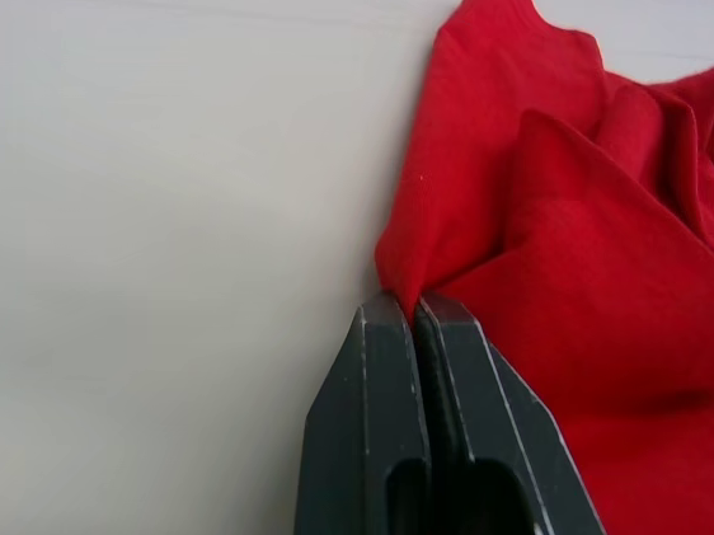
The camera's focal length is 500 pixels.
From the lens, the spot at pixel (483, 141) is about 0.14 metres away.
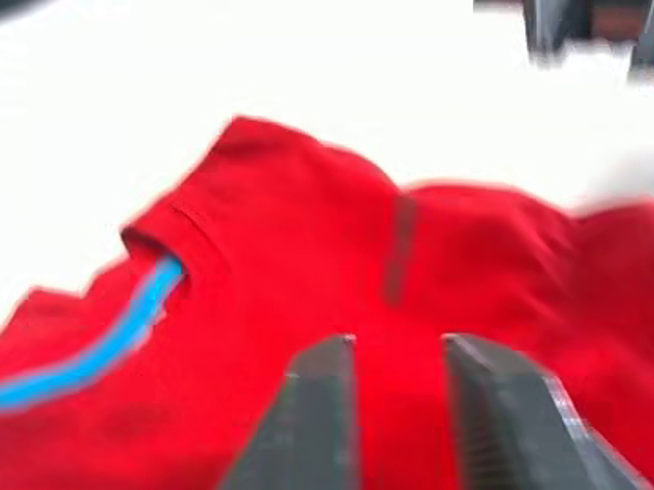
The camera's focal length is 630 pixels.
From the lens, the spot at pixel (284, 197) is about 0.28 metres away.
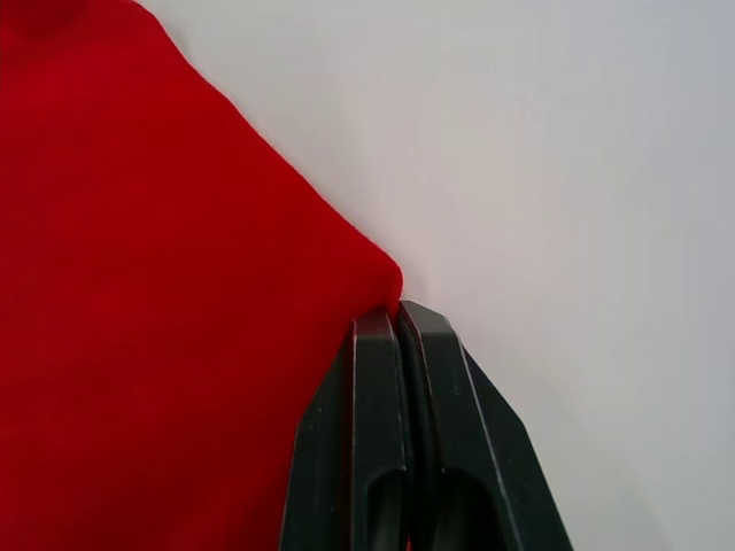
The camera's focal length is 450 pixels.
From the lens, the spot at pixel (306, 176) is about 0.12 metres away.
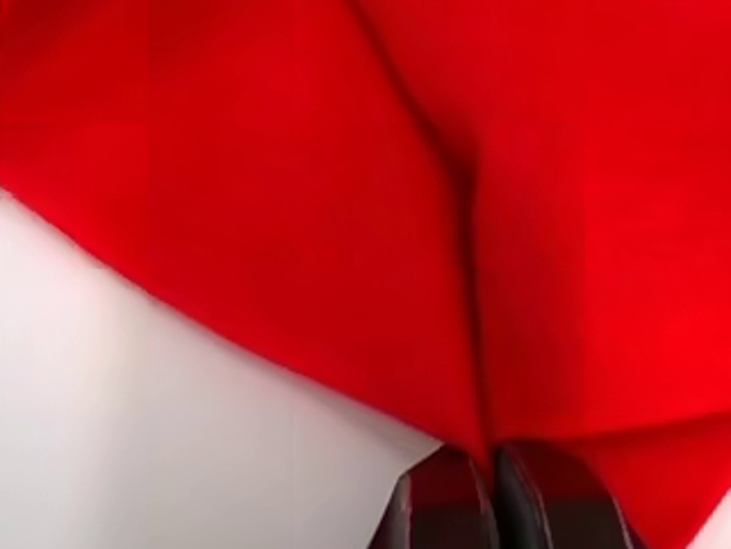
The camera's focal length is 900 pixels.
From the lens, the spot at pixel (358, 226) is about 0.10 metres away.
